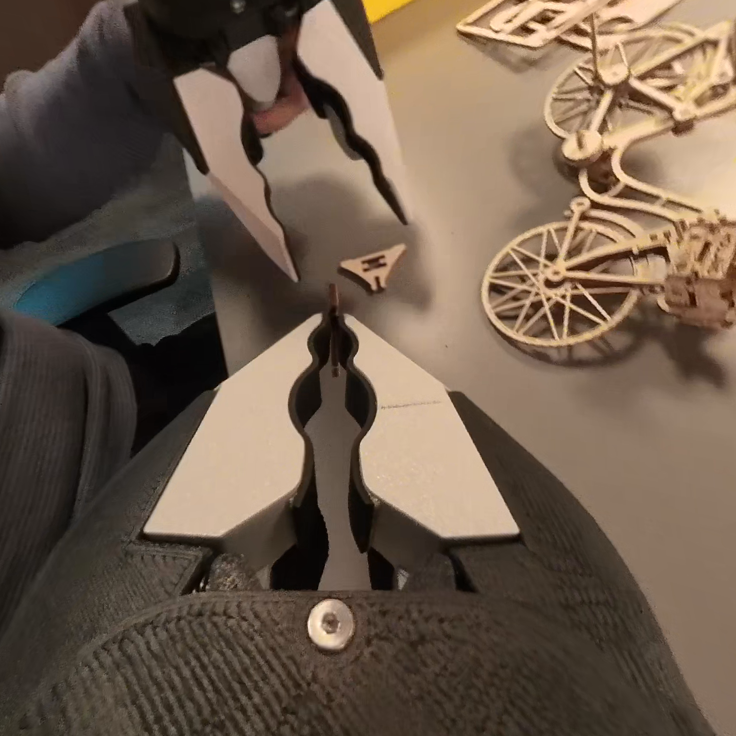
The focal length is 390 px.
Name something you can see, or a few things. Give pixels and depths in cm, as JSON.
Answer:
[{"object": "matching silver screw", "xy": [330, 626], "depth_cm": 5.5}, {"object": "grey table", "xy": [575, 467], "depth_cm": 17.1}]

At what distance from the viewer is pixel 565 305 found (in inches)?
7.41

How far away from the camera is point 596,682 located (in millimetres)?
49

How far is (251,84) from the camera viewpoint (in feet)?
0.621

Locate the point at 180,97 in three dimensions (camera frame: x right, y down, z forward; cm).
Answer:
(-8.4, -12.2, 16.2)

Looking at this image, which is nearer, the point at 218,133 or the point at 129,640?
the point at 129,640

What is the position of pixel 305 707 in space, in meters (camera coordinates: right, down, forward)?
(-0.007, 0.037, 0.044)

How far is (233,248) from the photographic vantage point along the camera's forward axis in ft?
0.903

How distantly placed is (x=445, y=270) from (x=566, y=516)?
0.174 metres

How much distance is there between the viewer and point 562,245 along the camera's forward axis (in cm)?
21.4

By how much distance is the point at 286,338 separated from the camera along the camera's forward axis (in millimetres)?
114

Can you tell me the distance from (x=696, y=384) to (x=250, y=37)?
0.802 feet

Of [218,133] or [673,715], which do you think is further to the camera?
[218,133]

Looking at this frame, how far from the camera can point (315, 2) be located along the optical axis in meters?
0.164

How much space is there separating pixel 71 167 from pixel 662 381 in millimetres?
391

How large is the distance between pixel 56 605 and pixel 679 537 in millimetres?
187

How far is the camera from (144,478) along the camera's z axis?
0.235 ft

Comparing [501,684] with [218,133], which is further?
[218,133]
